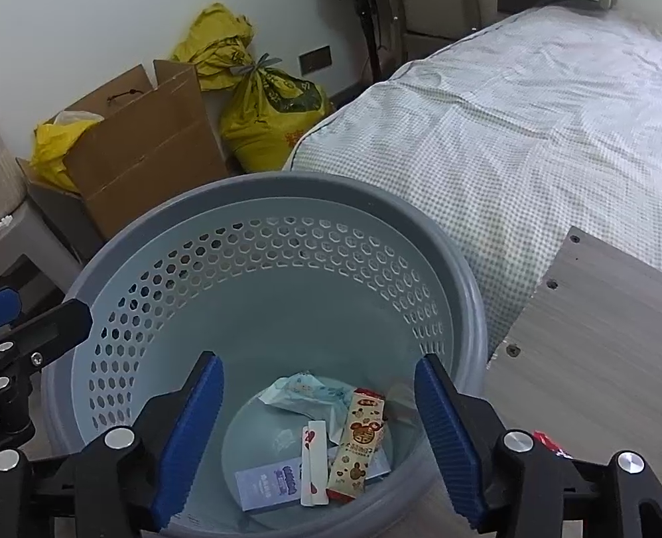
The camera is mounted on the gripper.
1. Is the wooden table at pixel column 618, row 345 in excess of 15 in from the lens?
no
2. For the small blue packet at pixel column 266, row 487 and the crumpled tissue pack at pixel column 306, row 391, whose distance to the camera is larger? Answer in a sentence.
Between the small blue packet at pixel column 266, row 487 and the crumpled tissue pack at pixel column 306, row 391, the one lying at greater depth is the crumpled tissue pack.
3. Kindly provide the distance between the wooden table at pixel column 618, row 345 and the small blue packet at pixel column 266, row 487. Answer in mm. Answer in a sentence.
Between the wooden table at pixel column 618, row 345 and the small blue packet at pixel column 266, row 487, the distance is 324 mm.
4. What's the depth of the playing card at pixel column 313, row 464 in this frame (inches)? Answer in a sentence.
The range from the camera to the playing card at pixel column 313, row 464 is 13.8 in.
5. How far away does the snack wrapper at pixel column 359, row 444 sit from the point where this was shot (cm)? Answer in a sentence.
Relative to the camera, the snack wrapper at pixel column 359, row 444 sits at a depth of 35.1 cm.
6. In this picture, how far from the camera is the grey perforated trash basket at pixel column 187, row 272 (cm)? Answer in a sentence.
The grey perforated trash basket at pixel column 187, row 272 has a depth from the camera of 32.6 cm.
